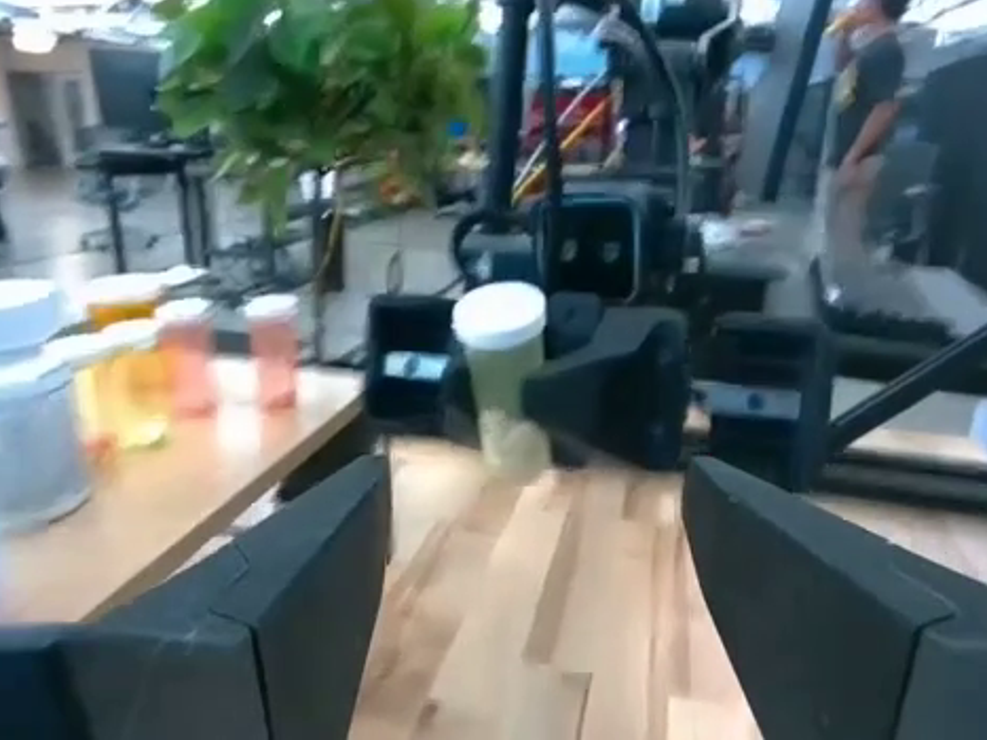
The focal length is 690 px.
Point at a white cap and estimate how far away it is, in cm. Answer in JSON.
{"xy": [501, 309], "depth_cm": 19.9}
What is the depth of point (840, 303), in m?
0.904
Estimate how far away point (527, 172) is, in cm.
105.0
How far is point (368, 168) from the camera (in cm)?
49.4
